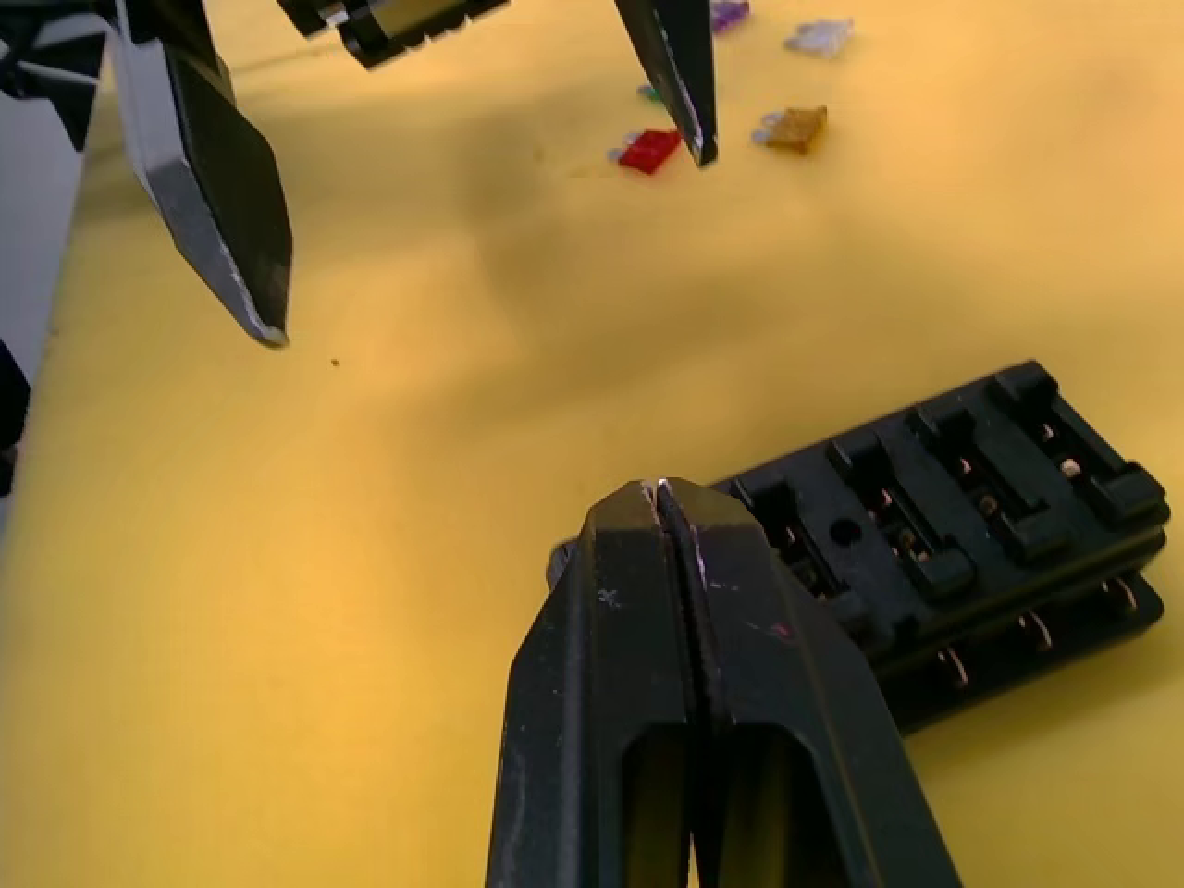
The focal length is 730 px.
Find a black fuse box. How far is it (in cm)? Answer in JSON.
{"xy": [972, 531], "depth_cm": 11.0}
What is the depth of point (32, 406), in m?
0.204
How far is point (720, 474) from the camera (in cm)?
15.1
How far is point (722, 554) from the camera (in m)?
0.072
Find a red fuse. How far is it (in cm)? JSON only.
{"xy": [648, 148], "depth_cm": 22.1}
